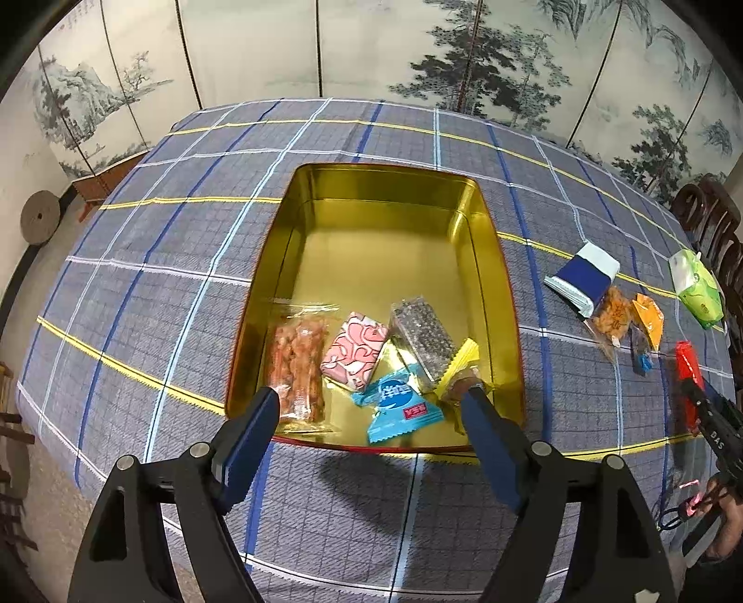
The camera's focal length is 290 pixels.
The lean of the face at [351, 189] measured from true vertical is 0°.
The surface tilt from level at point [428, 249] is 1°.
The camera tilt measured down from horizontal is 60°.
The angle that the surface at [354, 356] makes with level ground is 5°.
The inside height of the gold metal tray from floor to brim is 1.8 inches.
